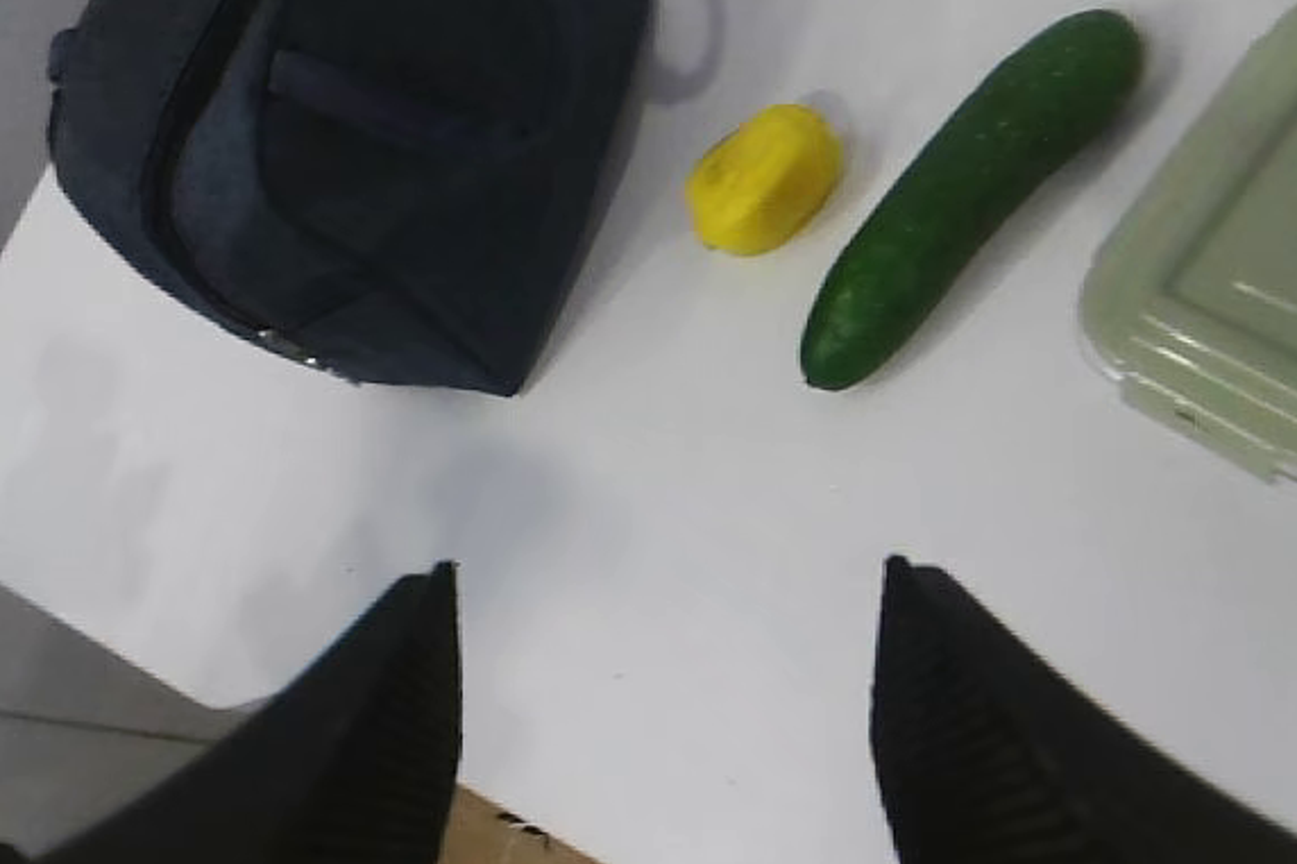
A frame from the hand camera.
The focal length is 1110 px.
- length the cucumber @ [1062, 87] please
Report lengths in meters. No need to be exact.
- 0.17 meters
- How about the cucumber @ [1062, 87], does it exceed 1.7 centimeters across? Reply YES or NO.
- YES
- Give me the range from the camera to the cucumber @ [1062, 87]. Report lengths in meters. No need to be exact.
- 0.39 meters
